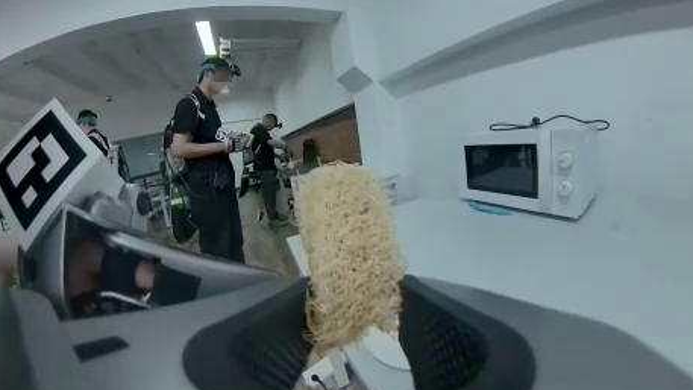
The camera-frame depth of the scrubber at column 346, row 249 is 10.2 cm.
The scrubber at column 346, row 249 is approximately 4.5 cm in width.
